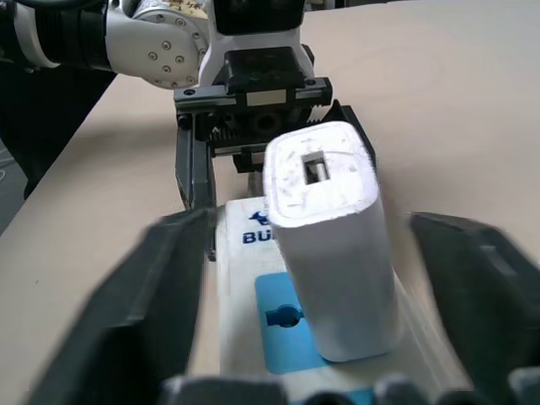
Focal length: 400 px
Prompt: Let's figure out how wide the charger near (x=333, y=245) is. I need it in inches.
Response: Roughly 0.9in.

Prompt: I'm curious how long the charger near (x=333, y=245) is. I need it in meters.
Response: Roughly 0.057m.

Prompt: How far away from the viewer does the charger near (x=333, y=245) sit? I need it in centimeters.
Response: Somewhere near 7.9cm.

